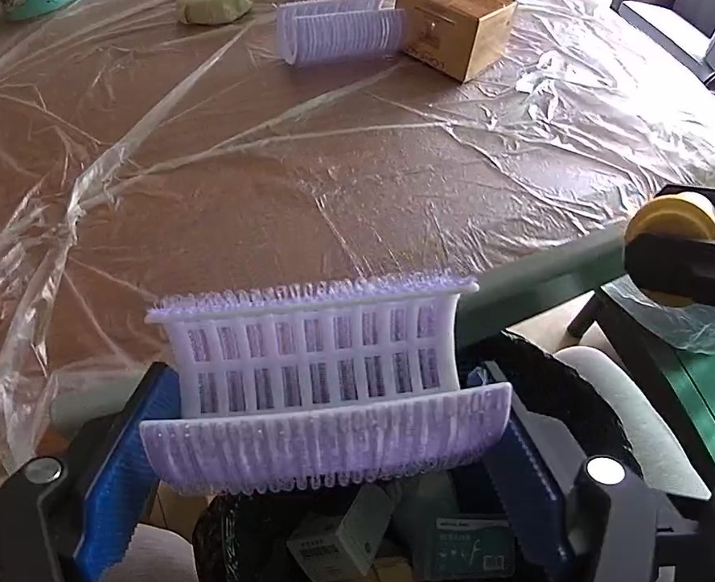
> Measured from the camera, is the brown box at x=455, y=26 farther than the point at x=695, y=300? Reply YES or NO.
YES
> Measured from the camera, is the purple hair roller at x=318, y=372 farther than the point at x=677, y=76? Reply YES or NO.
NO
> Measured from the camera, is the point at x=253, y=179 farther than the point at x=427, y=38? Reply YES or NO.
NO
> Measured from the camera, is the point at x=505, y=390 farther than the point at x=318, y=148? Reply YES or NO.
NO
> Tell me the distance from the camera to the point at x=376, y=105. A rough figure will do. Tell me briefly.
10 in or so.
